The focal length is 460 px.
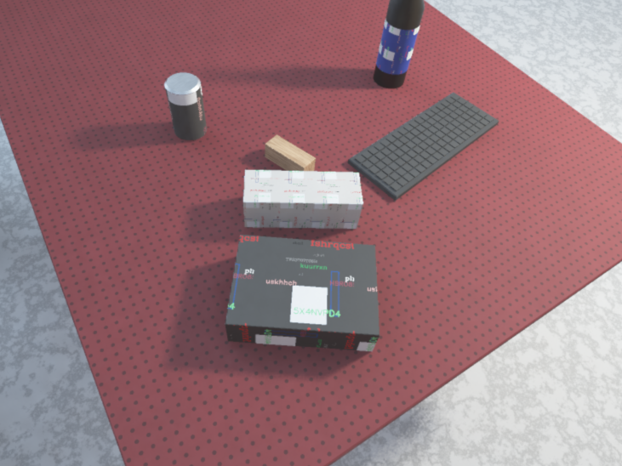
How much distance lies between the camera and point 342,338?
2.208 feet

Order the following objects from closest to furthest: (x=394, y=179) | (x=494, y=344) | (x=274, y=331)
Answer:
1. (x=274, y=331)
2. (x=494, y=344)
3. (x=394, y=179)

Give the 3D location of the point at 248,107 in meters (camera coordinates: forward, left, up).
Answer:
(1.021, 0.140, 0.278)

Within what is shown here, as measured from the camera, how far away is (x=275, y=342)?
696 mm

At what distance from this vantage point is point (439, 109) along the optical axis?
1.043m

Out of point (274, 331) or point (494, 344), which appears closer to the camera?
point (274, 331)

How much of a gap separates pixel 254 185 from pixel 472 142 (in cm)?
50.7

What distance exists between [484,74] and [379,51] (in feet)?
0.994

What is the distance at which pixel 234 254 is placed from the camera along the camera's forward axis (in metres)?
0.793

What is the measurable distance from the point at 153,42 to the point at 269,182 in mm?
604

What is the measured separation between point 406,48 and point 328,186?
430mm

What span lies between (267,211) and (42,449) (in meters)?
1.003

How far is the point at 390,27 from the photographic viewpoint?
0.987 m

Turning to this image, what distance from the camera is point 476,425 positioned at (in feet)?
4.499

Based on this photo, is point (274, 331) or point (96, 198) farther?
point (96, 198)

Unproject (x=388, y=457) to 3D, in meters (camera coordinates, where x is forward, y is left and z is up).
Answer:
(1.303, -0.216, -0.627)

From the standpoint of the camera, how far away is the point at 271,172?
0.815m

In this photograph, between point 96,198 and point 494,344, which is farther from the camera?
point 96,198

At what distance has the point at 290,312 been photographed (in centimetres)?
67.0

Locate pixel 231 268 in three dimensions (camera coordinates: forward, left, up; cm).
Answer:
(77.7, 13.3, -5.9)

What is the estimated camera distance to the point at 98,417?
51.42 inches

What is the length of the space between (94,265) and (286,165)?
0.389 metres

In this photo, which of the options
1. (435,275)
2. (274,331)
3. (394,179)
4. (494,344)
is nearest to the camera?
(274,331)
